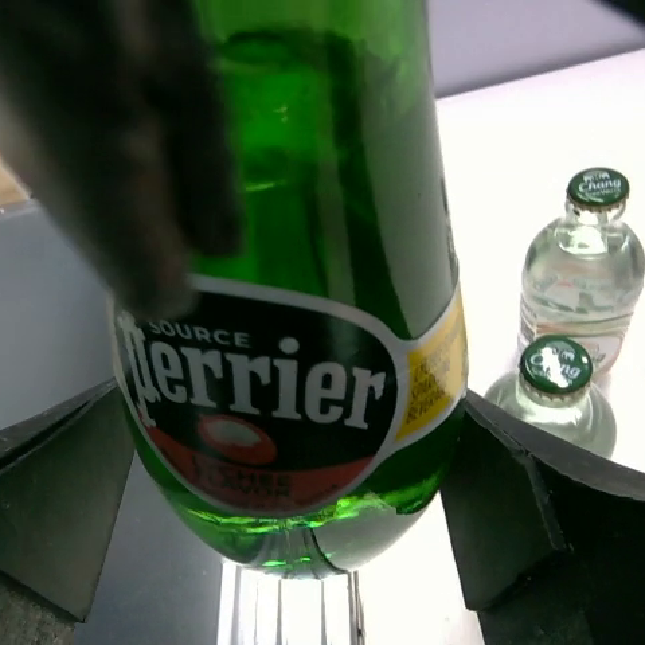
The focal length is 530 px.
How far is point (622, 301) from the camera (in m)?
0.289
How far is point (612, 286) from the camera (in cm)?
28.2
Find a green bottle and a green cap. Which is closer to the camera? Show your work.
Green bottle: pixel (296, 409), depth ≈ 7.4 cm
Green cap: pixel (555, 366), depth ≈ 21.0 cm
Compare the depths: 7.4 < 21.0
Answer: green bottle
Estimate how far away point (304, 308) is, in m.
0.064
